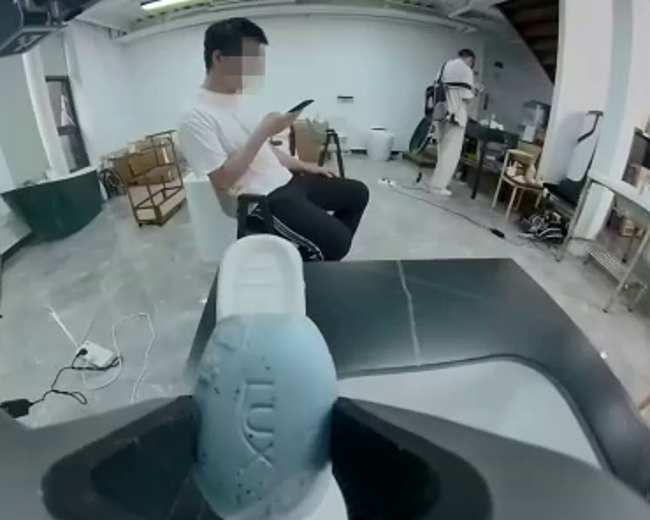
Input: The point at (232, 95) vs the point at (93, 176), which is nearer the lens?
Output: point at (232, 95)
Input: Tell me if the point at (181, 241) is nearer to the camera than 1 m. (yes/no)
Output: No
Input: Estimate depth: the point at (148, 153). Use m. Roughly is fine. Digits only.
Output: 2.3
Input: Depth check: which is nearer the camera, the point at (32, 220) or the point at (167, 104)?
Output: point at (32, 220)
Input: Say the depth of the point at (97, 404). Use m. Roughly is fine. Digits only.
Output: 0.7
